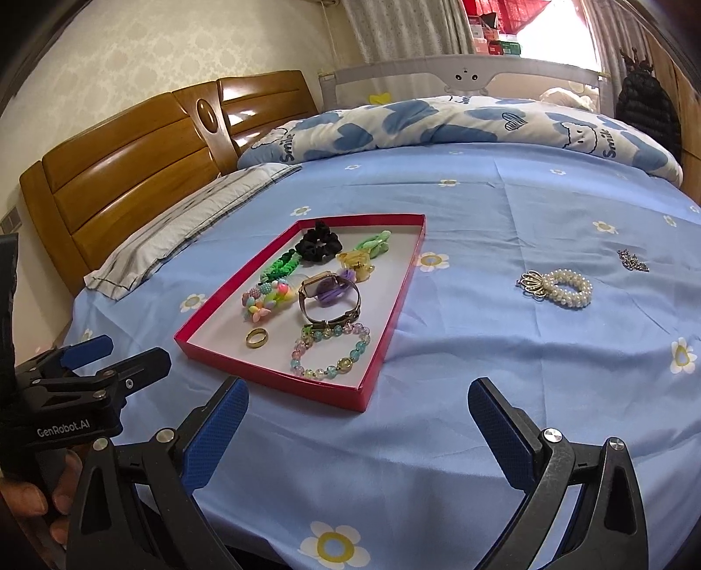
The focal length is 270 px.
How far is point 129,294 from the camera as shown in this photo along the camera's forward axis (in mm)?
422

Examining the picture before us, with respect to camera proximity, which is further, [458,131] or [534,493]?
[458,131]

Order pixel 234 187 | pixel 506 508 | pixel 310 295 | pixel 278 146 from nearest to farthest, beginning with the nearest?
1. pixel 506 508
2. pixel 310 295
3. pixel 234 187
4. pixel 278 146

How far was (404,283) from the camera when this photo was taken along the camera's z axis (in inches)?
9.70

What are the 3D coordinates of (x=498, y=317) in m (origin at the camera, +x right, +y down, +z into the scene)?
(0.128, 0.015, 0.218)

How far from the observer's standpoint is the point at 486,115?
691mm

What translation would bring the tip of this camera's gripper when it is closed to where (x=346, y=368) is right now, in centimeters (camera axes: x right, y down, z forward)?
(-0.9, 1.6, 7.4)

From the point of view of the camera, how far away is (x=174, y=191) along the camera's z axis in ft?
2.732

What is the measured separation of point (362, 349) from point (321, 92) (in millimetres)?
1971

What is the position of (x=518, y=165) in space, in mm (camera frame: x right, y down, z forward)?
(428, -357, 551)

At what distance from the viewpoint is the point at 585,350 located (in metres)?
0.162

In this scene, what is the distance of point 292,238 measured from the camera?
1.377 feet

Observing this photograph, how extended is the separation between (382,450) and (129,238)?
959 mm

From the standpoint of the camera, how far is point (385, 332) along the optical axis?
7.84 inches

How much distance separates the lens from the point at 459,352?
0.642 ft

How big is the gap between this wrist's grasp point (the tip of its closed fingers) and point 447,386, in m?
0.082

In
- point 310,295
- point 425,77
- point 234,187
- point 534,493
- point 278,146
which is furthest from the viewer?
point 425,77

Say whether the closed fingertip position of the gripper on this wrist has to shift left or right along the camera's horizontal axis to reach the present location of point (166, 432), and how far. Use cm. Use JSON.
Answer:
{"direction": "left", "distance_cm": 6.2}

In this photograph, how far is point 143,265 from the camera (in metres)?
0.471

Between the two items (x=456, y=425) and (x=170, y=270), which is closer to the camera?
(x=456, y=425)

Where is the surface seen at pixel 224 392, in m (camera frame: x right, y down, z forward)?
(-0.051, 0.036, 0.092)

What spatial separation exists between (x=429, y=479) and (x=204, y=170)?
1.265 metres

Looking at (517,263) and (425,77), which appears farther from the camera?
(425,77)

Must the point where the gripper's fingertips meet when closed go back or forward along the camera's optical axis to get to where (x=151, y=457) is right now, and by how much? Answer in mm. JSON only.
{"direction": "back", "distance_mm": 79}

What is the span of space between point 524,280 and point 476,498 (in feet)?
0.722

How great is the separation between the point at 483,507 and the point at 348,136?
105.3cm

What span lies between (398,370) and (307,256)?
0.211m
